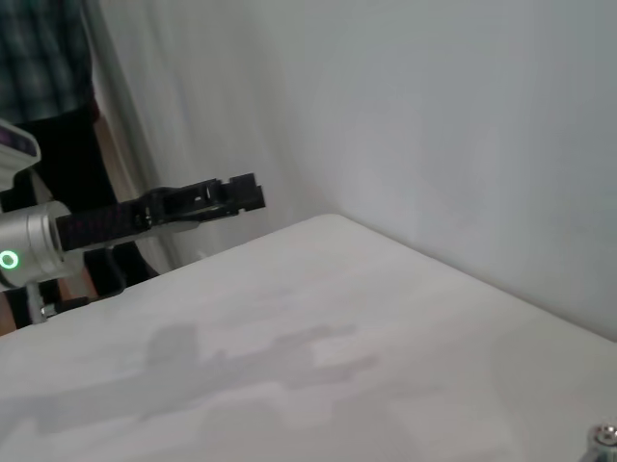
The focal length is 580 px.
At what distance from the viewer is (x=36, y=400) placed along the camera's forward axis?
1.870 feet

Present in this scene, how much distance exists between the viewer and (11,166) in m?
0.37

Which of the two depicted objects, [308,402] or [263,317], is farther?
[263,317]

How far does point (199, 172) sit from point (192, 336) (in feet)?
2.20

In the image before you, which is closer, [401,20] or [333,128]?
[401,20]

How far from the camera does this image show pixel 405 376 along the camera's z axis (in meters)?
0.49

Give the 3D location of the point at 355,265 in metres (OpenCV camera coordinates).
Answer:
(0.047, 0.039, 0.685)

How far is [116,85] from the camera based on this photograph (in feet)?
5.02

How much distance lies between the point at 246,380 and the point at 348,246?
0.25 m

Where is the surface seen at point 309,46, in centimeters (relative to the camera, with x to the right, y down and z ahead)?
(-0.6, -22.3, 70.2)

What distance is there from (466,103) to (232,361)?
1.058ft

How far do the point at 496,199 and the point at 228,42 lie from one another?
528 mm

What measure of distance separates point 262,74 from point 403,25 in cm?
32.2

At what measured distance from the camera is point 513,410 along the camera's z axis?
17.10 inches

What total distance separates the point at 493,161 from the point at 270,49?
39.0 cm

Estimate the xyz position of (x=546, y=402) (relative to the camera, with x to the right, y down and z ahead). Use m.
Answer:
(0.170, 0.126, 0.435)

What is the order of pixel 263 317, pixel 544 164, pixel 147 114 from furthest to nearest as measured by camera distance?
pixel 147 114 > pixel 263 317 > pixel 544 164

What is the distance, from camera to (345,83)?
2.195ft

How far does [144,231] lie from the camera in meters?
0.31

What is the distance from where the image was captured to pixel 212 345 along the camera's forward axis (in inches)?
23.44

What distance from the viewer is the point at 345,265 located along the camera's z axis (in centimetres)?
69.0

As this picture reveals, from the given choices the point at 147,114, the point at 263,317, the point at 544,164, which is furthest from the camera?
the point at 147,114
